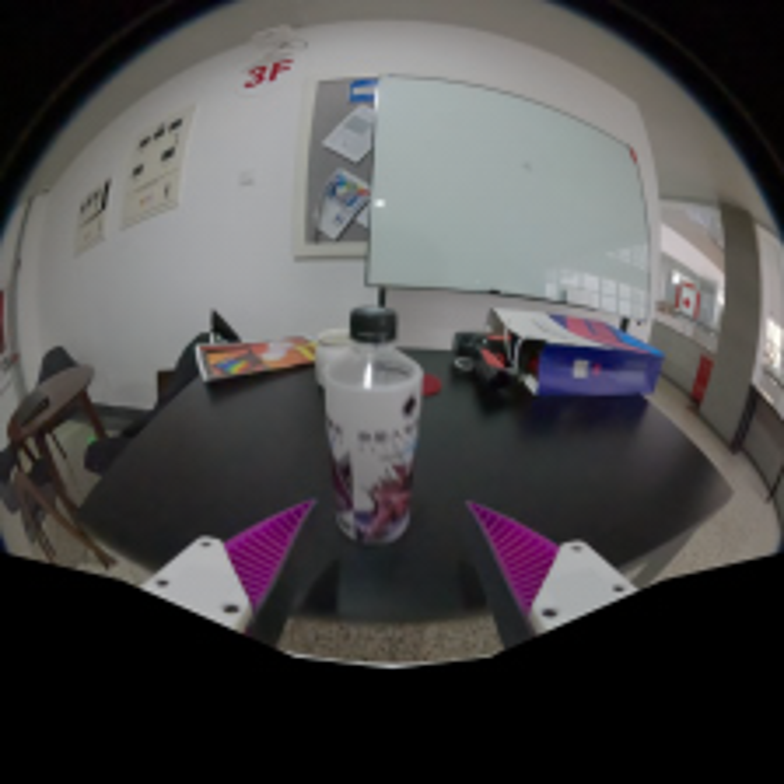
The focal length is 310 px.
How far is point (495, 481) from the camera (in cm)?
31.8
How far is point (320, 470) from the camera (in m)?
0.33
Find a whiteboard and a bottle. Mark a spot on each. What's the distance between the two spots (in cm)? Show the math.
Whiteboard: pixel (477, 190), depth ≈ 82.6 cm
Bottle: pixel (372, 390), depth ≈ 17.9 cm
Gap across the image ≈ 72.5 cm
Depth gap = 82.6 - 17.9 = 64.7 cm
Total distance = √(gap across the image² + depth gap²) = √(72.5² + 64.7²) = 97.2 cm
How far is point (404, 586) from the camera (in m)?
0.20
